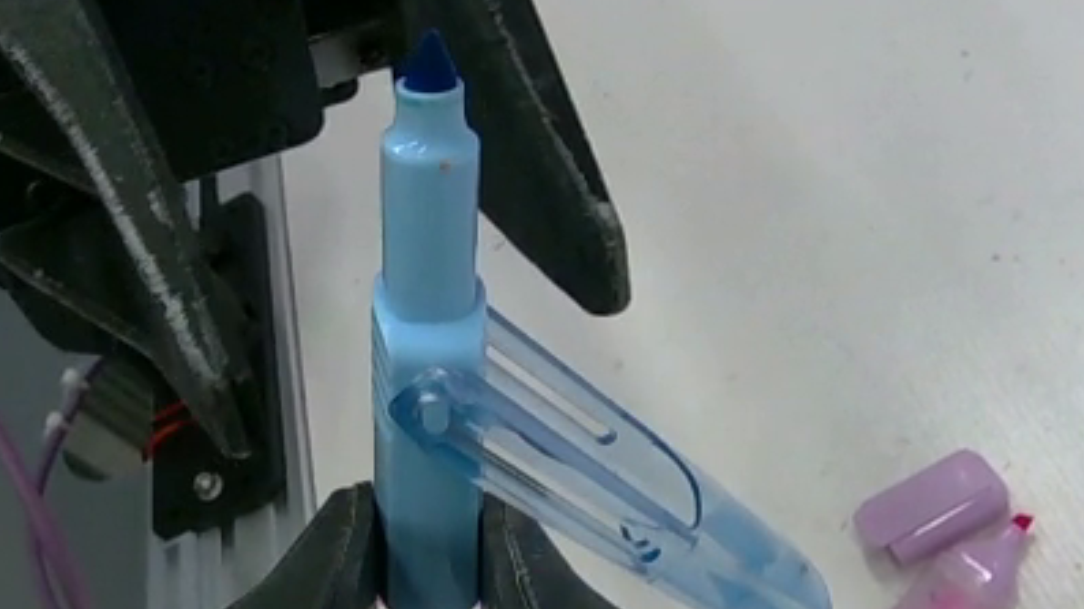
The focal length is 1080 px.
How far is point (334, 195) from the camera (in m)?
0.581
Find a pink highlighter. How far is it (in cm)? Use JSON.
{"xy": [967, 591], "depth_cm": 31.6}
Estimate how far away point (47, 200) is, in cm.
17.1
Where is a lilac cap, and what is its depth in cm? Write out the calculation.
Location: (948, 501)
Edge pixels: (865, 543), (999, 475)
Span in pixels = sqrt((999 - 865)^2 + (543 - 475)^2) = 150 px
True span: about 4.5 cm
Distance = focal length * true span / span in pixels = 1080 * 4.5 / 150 = 32.4 cm
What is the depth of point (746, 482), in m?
0.380
